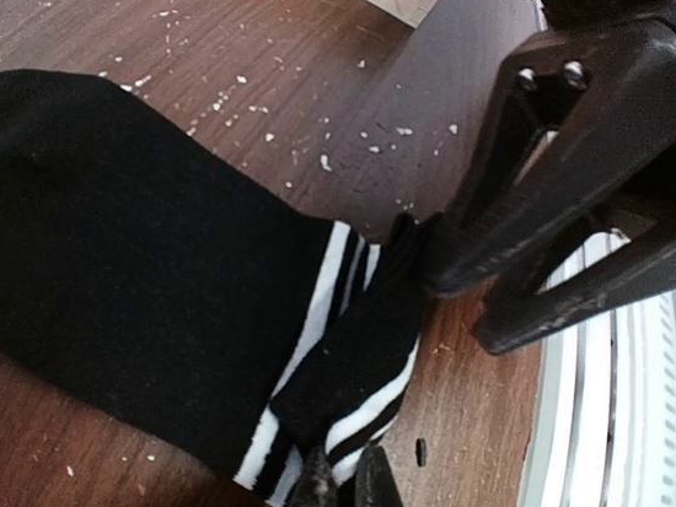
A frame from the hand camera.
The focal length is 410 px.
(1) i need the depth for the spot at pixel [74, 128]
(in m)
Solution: Approx. 0.100 m.
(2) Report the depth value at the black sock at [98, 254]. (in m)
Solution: Approx. 0.091 m.
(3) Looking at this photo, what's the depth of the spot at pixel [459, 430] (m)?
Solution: Approx. 0.120 m.
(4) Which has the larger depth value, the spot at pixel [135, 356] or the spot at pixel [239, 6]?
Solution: The spot at pixel [239, 6].
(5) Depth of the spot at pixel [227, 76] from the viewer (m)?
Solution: Approx. 0.141 m.
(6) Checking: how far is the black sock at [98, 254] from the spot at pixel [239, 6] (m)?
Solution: Approx. 0.134 m.
